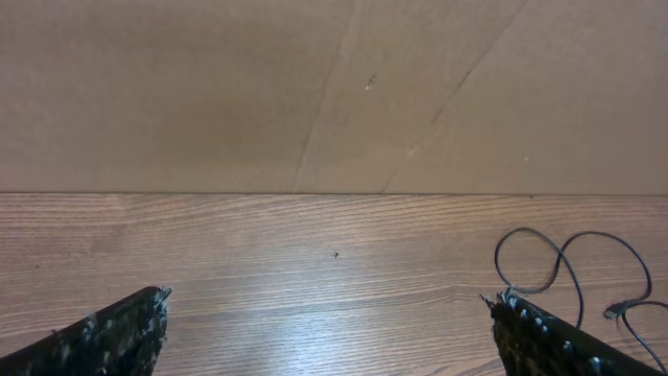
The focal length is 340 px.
> Depth to the brown board wall at 312,94, please. Tell me briefly.
The camera is 34.4 cm from the brown board wall at 312,94.
> What's the straight distance from the brown board wall at 312,94 over to the spot at 626,325? Tell me briefly.
Close to 62.9 cm.
> Which is more close to camera, the spot at 601,209 or the spot at 227,20? Tell me briefly.
The spot at 227,20 is closer to the camera.
> How far from the spot at 574,111 is the spot at 227,20? Tell me briefly.
~41.6 cm
> What's the 3D distance the spot at 543,90 to the spot at 601,209? Tell me briefly.
Roughly 43.5 cm.
> Check: the spot at 438,165 nearer than 30 cm to camera? (yes/no)
No
> Which is closer to the camera if you compare the spot at 626,325 and the spot at 629,96? Tell me briefly.
I'd say the spot at 629,96.
> What's the spatial distance between the spot at 438,165 and the spot at 629,96? Tell me briefly.
~23.7 cm
